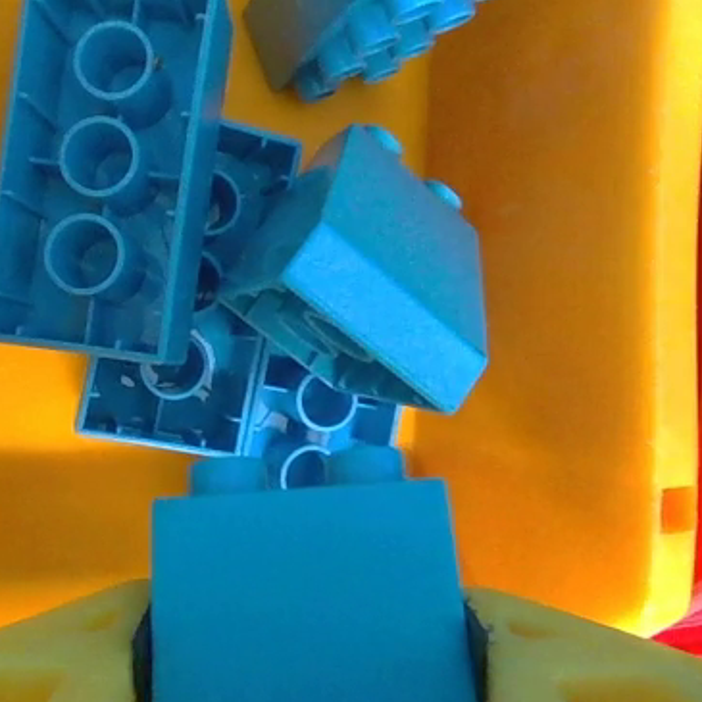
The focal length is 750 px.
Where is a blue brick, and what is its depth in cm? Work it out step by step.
Location: (312, 639)
Opposite edges: (150, 653), (466, 626)
Apparent size = sqrt((466 - 150)^2 + (653 - 626)^2) = 317 px
Physical size: about 3.2 cm
Depth = focal length * physical size / apparent size = 750 * 3.2 / 317 = 7.6 cm
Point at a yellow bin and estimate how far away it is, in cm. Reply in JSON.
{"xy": [552, 274], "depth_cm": 12.9}
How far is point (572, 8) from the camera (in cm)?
12.4
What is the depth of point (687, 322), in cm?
11.3
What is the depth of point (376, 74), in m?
0.153
